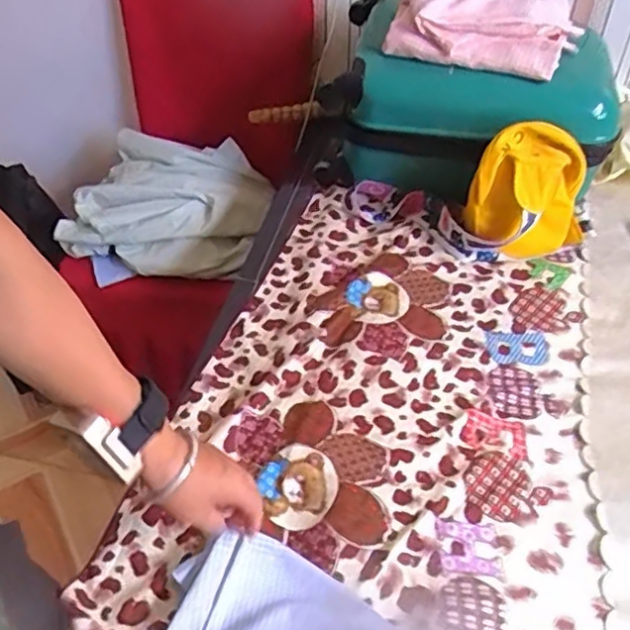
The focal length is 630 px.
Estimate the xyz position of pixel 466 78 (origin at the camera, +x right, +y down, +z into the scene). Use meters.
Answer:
(0.210, -0.328, 0.879)

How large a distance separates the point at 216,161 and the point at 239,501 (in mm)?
871

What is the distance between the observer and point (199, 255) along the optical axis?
115.9cm

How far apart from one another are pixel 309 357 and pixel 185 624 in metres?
0.335

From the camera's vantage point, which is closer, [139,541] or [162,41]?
[139,541]

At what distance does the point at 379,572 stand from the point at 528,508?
166 millimetres

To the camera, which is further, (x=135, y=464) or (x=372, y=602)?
(x=372, y=602)

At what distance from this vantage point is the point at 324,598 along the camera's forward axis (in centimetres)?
56.8

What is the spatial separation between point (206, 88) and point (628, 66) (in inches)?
32.93

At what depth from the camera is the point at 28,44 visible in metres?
1.389

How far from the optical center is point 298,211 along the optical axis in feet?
3.369

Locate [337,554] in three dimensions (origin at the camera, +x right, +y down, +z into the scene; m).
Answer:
(0.021, 0.228, 0.602)

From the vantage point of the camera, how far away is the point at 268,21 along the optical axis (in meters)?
1.199

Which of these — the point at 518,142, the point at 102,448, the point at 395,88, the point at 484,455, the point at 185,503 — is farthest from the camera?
the point at 395,88

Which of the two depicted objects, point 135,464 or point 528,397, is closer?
point 135,464

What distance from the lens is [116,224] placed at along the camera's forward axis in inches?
46.72

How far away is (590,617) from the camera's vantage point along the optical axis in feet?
1.842

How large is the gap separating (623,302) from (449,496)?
0.408 metres

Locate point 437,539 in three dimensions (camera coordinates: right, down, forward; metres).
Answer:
(0.118, 0.216, 0.610)

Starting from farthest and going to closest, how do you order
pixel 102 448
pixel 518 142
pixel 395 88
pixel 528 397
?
pixel 395 88 → pixel 518 142 → pixel 528 397 → pixel 102 448

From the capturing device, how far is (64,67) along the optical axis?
4.517 feet

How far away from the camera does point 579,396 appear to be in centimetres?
74.4

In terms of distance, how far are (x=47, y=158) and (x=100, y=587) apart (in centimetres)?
106.1
